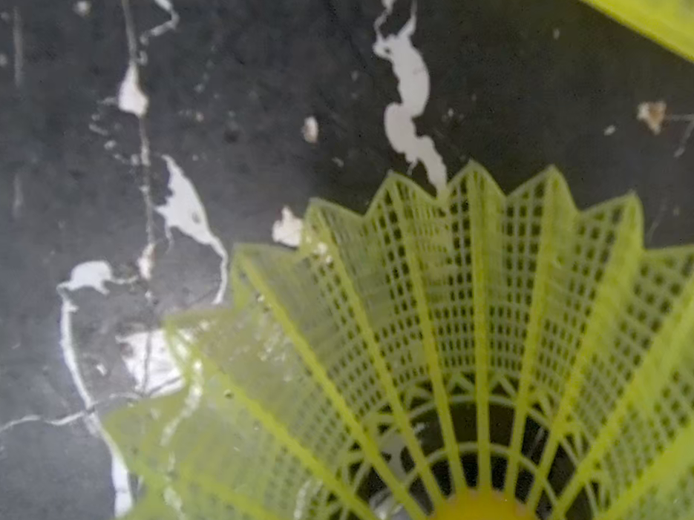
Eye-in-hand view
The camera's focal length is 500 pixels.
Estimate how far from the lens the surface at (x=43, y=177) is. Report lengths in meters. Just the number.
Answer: 0.092
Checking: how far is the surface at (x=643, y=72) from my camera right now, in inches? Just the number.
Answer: 2.7
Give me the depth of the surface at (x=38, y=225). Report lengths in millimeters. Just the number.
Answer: 96
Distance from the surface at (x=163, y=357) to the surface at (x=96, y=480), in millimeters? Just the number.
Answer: 30
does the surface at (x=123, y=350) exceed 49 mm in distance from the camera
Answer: Yes.
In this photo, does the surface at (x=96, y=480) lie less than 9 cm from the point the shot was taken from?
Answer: No.
